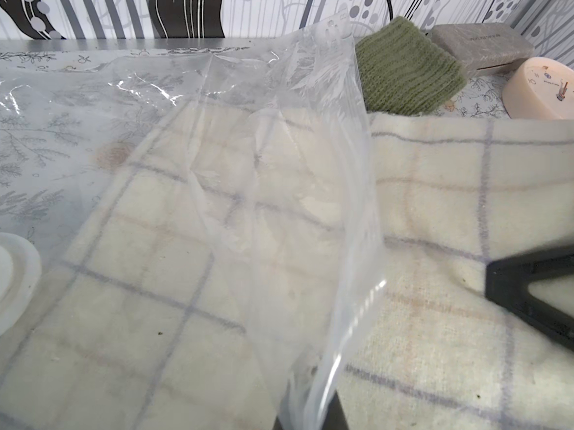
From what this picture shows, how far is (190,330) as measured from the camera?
181 mm

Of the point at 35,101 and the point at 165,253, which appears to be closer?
the point at 165,253

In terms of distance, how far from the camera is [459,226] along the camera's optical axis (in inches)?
6.93

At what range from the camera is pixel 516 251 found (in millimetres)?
161

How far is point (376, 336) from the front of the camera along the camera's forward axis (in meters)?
0.153

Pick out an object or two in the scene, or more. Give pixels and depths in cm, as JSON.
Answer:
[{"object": "scarf", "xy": [464, 209], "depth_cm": 18.1}, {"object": "vacuum bag", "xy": [186, 132], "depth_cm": 27.1}, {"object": "grey block", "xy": [475, 41], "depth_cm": 40.3}]

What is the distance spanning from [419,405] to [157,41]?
1.246ft

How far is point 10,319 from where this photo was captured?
0.205 m

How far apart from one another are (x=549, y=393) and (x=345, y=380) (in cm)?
8.2

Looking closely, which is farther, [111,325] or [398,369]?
[111,325]

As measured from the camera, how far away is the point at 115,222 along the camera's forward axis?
233 millimetres

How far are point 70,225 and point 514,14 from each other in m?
0.651

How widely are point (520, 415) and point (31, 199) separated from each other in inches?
11.92

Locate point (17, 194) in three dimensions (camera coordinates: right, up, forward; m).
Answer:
(-0.185, 0.014, 0.239)

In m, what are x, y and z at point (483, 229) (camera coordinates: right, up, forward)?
(0.105, -0.007, 0.172)

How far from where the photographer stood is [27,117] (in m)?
0.266

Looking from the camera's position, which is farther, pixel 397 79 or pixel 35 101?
pixel 397 79

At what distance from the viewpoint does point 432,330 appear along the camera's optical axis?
0.152 meters
